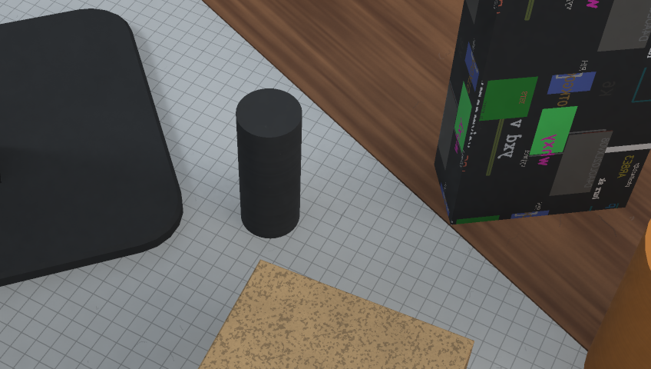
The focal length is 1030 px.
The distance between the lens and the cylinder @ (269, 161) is 45cm.
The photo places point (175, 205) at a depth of 50cm.
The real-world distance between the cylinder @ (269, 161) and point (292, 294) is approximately 6cm.
